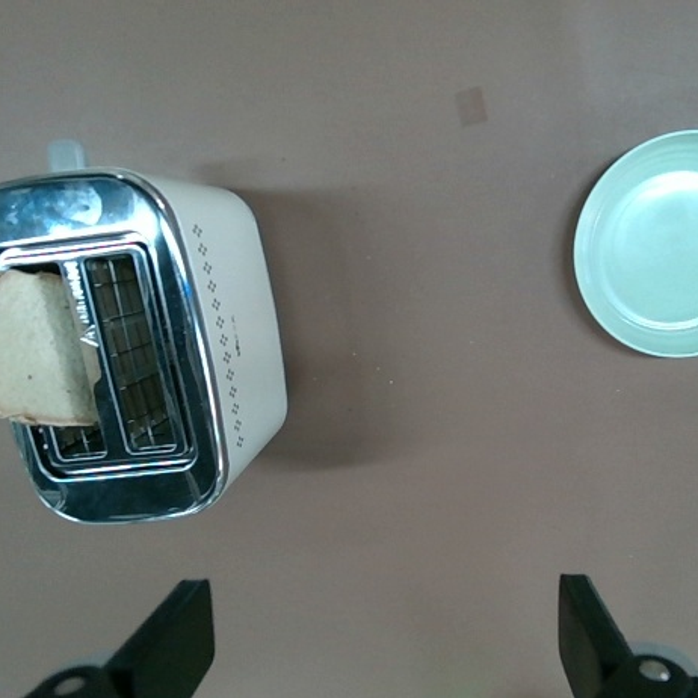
If detections are sorted by top-left-origin y in ascending order, which comes first, the toaster near (157, 257) or the slice near (20, 369)?
[1] the slice [2] the toaster

[2] the toaster

To push the slice near (20, 369) off the farther of the photo's left and right edges, which side of it do I poke, left or right?
[1] right [2] left

[2] left

In which direction, rightward or leftward from the camera, would a sideways sweep of the toaster near (157, 257) bring it into contact with the slice near (20, 369)?
[1] rightward [2] leftward

[2] leftward

